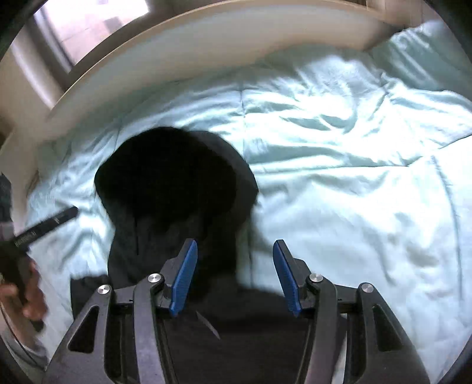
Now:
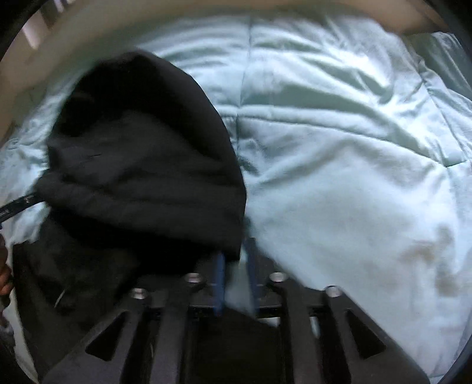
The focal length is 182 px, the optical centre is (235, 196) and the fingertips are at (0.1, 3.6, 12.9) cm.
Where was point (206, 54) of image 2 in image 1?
[214, 124]
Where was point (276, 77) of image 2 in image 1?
[264, 142]
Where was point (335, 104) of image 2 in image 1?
[304, 152]
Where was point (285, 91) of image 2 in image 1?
[271, 151]
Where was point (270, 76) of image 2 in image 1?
[260, 141]
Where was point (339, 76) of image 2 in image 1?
[308, 126]
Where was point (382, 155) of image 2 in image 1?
[340, 179]
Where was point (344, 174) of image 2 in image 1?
[312, 200]
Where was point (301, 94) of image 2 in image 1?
[281, 150]
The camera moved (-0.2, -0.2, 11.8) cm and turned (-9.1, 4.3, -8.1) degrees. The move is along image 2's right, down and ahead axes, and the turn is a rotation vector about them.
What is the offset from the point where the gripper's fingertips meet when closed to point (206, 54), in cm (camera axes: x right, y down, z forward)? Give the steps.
Match in image 1: (214, 124)
Lens distortion: too large to triangulate
Depth by eye ≈ 20.1 cm
Right of the camera ≈ -4.2 cm
Down from the camera ≈ -20.5 cm
Offset = (right, down, depth) − fingertips = (-4.2, -20.5, 20.1) − (0.1, 3.6, 12.9) = (-4.3, -24.1, 7.2) cm
If I closed now, would that point be between the fingertips? no
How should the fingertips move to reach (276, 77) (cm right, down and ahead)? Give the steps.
Match in image 1: (264, 142)
Lens distortion: too large to triangulate
Depth by eye ≈ 17.5 cm
Right of the camera ≈ 4.7 cm
Down from the camera ≈ -13.8 cm
Offset = (right, down, depth) − fingertips = (4.7, -13.8, 17.5) − (0.1, 3.6, 12.9) = (4.6, -17.4, 4.6) cm
If I closed now, would that point be between the fingertips? no
